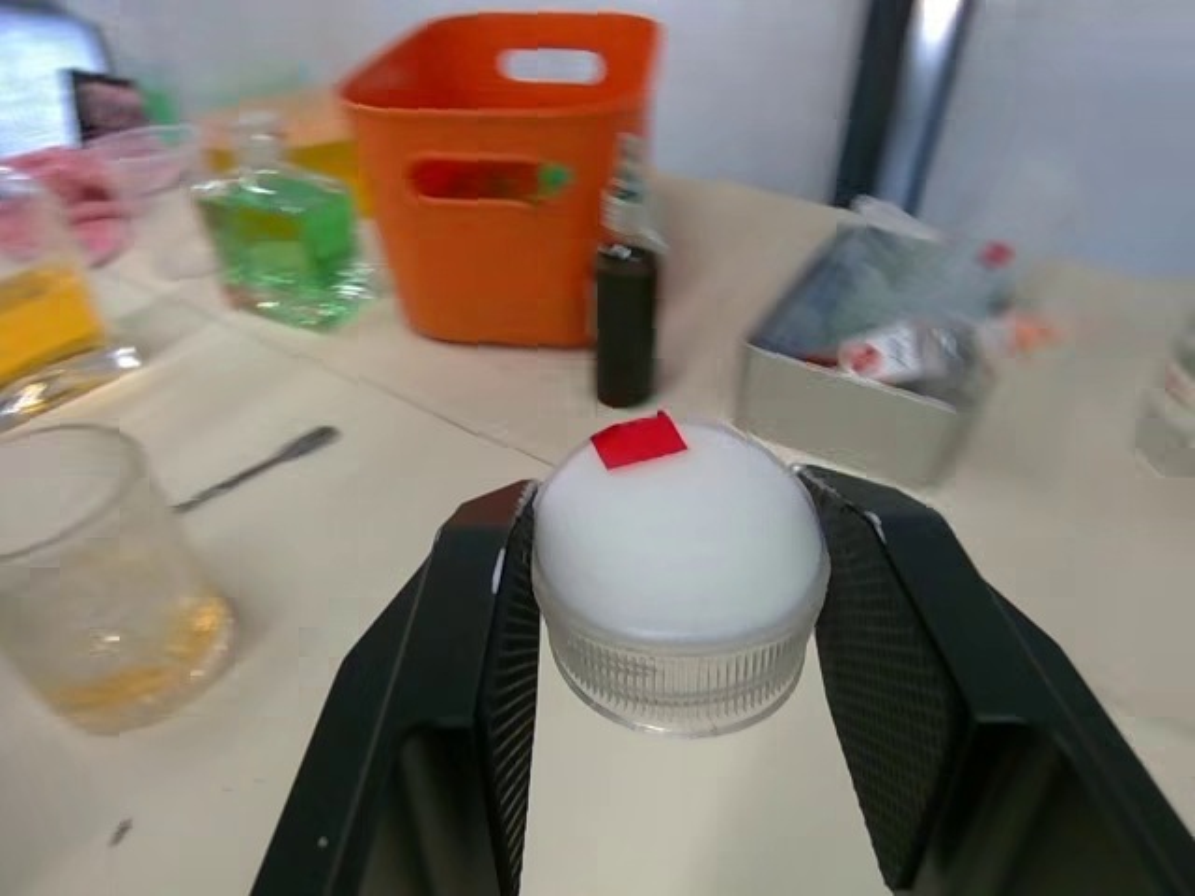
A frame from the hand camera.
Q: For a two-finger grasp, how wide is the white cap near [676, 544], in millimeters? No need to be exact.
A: 33 millimetres
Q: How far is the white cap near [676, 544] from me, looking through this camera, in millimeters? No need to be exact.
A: 81 millimetres
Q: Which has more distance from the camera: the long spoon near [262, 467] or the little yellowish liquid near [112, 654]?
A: the long spoon
